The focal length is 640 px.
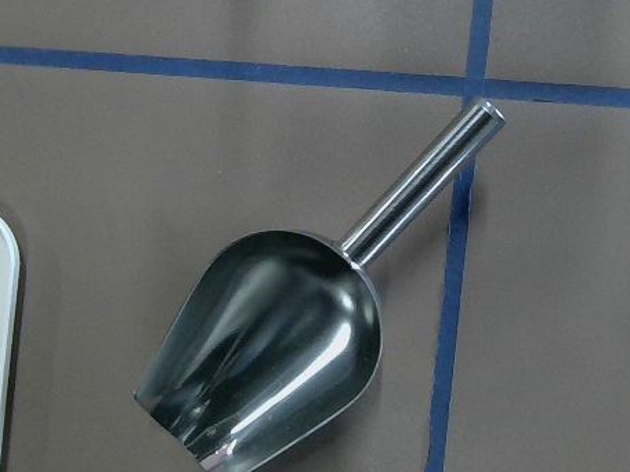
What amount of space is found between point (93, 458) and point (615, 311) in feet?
0.98

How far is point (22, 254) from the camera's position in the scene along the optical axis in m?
0.37

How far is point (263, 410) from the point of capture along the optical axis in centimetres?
32.6

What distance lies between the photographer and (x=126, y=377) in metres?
0.36

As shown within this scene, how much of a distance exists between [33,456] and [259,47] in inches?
10.45

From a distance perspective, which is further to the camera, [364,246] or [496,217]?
[496,217]

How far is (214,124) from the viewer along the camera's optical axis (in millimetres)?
357

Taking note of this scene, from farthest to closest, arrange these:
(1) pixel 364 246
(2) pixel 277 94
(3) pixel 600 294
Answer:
1. (2) pixel 277 94
2. (3) pixel 600 294
3. (1) pixel 364 246

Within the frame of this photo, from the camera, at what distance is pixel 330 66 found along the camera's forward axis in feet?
1.14

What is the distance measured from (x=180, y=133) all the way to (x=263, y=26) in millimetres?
74

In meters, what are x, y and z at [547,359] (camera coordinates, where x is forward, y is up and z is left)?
(0.328, -0.065, -0.122)

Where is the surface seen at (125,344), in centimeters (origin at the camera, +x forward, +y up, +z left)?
(36.3, -6.1, 10.7)

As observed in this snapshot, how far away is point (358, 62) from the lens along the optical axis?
346 millimetres

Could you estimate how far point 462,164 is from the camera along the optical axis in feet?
0.96

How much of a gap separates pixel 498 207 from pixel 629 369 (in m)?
0.11

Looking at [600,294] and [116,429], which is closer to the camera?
[600,294]

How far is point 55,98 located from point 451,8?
22.5 centimetres

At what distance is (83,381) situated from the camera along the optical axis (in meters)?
0.37

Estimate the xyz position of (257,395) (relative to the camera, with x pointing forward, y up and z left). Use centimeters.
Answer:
(32.6, -8.2, 2.9)

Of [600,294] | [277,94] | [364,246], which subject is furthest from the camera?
[277,94]

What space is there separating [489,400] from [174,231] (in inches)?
7.67

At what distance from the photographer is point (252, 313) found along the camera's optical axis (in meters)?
0.32

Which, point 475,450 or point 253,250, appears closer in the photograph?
point 253,250
